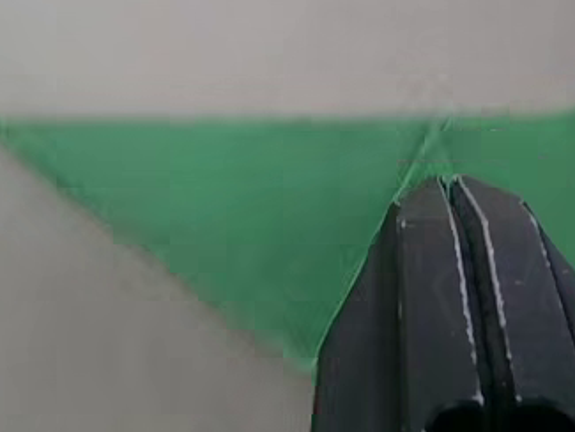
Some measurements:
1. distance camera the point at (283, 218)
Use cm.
10.9 centimetres
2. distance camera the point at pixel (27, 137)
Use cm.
11.1 centimetres
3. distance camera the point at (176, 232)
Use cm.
10.6 centimetres
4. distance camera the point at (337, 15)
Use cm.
13.2 centimetres
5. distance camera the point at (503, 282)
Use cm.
6.6 centimetres
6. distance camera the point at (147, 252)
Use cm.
10.4 centimetres
